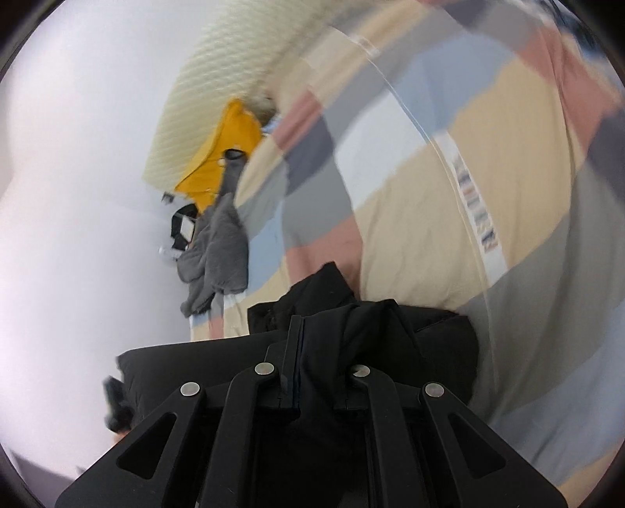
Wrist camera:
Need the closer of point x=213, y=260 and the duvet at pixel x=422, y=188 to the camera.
The duvet at pixel x=422, y=188 is nearer.
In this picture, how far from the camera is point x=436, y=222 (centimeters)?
Point x=436, y=222 sits about 28.0 centimeters away.
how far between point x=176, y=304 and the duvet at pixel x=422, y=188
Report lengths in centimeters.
Around 166.7 centimeters.
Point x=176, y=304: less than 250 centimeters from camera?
yes
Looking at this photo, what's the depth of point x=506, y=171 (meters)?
The depth is 0.203 meters.
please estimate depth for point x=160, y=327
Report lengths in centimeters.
Around 133.3 centimeters.
